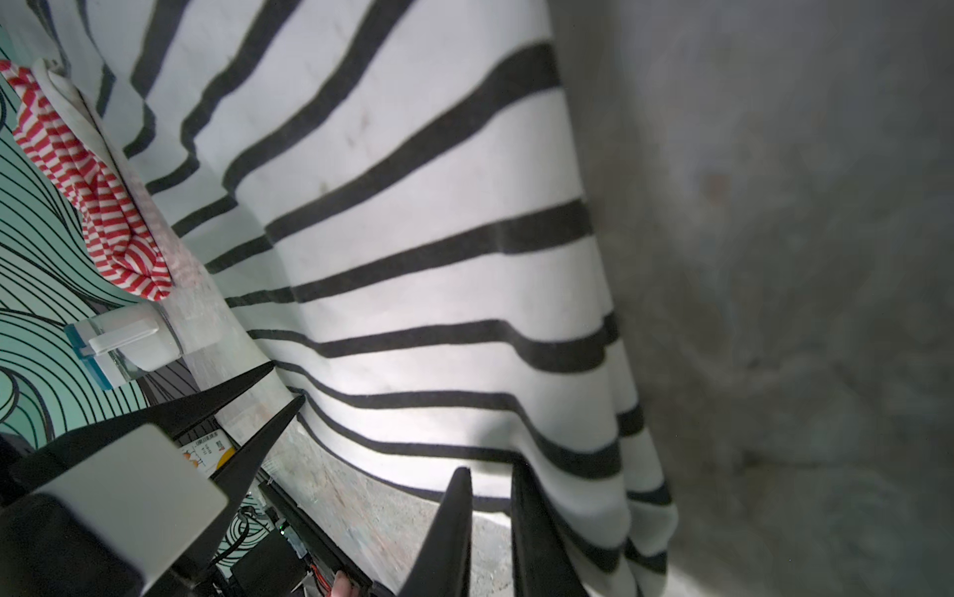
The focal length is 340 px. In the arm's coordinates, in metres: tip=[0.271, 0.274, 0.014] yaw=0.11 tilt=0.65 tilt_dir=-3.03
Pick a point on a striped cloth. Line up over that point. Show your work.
Striped cloth: pixel (346, 142)
Spot straight below the gripper: (494, 473)
Offset right in the image ≈ -0.024 m
Offset up in the image ≈ 0.083 m
Image right, in the arm's axes = (cos(yaw), sin(yaw)) = (cos(0.11), sin(0.11)) = (0.994, 0.110)
Image up, in the arm's axes = (-sin(yaw), cos(yaw)) = (-0.110, 0.994)
Move = offset right × image right + offset up × image up = -0.024 × (0.994, 0.110) + 0.083 × (-0.110, 0.994) = (-0.033, 0.080) m
Target = tip + move = (0.271, 0.274) + (-0.033, 0.080) = (0.238, 0.354) m
Length of the move = √((-0.033)² + 0.080²) = 0.087 m
Already lined up (within 0.02 m)? 0.087 ≥ 0.02, so no
